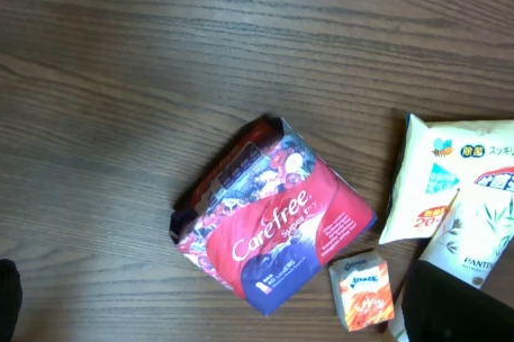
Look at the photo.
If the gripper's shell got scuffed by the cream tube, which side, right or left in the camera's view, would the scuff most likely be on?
Right.
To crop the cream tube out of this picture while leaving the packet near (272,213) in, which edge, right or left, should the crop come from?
Right.
